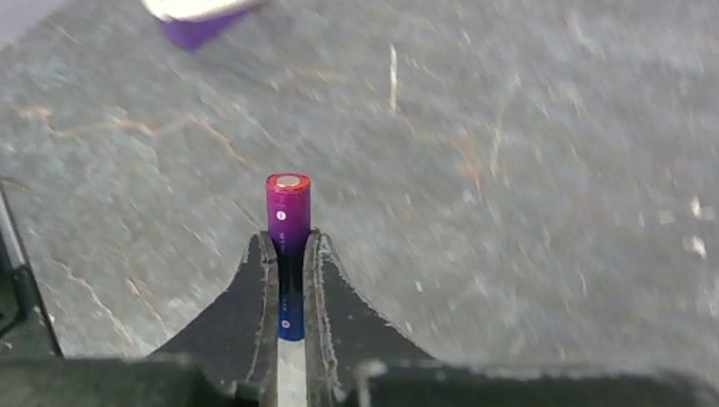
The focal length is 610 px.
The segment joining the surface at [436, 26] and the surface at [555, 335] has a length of 26.1 centimetres.
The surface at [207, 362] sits 7.4 centimetres from the camera.
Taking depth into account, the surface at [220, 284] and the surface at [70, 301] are 12.0 centimetres apart.
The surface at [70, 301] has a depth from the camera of 43.2 centimetres.
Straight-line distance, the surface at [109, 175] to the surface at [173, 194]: 7.1 centimetres.
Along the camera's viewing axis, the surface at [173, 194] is 46.3 centimetres out.
